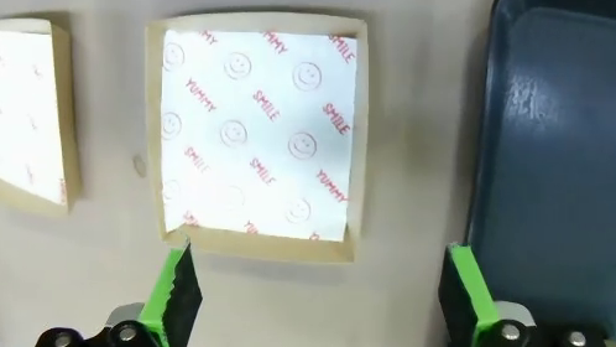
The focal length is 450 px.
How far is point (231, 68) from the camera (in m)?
0.278
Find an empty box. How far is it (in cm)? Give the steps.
Position in the image: (252, 130)
Opposite edges: (257, 11), (257, 255)
Size in the image = 255 - 11 = 244 px
True size: about 15.8 cm
Distance = focal length * true size / size in the image = 450 * 15.8 / 244 = 29.1 cm
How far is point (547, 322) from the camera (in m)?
0.279
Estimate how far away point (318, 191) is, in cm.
28.8
